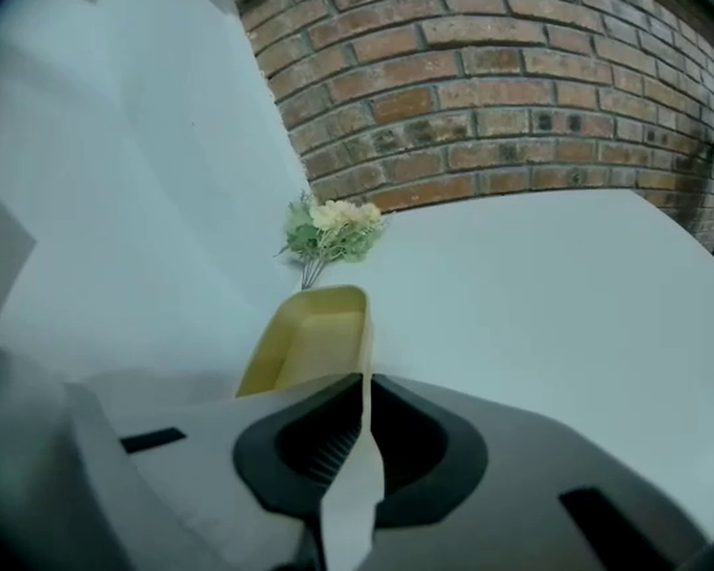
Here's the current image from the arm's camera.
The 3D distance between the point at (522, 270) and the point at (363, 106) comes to 38.2 cm.
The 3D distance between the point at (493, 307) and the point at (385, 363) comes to 13.2 cm.
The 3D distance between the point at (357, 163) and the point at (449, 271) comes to 29.0 cm.
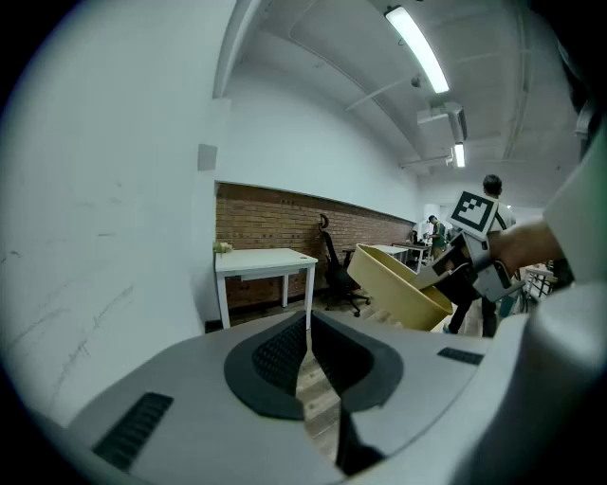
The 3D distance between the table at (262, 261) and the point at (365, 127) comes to 295.5 cm.
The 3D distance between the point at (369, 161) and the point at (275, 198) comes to 191.8 cm.
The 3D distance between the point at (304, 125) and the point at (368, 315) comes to 250.8 cm.
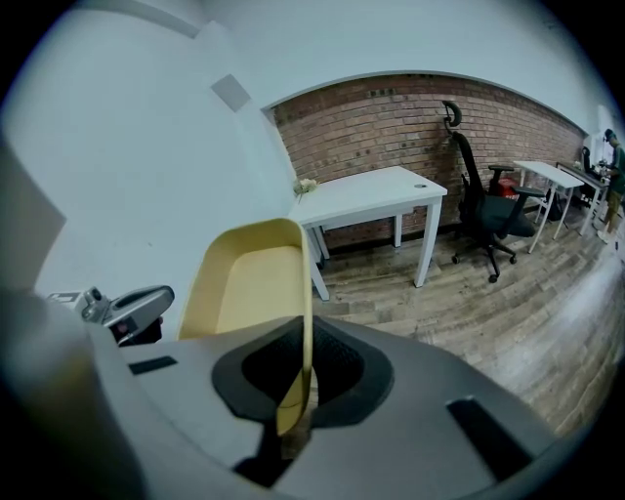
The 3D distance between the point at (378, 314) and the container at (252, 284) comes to 103.8 cm.
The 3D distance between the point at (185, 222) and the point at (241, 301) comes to 46.4 cm.
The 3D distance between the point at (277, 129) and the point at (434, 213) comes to 117.5 cm.
